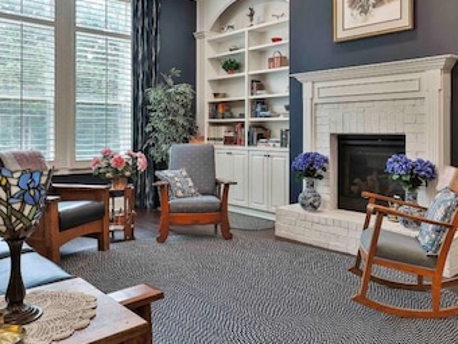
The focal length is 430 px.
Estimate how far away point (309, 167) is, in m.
4.30
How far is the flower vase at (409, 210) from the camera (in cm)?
363.6
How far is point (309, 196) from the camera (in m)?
4.30
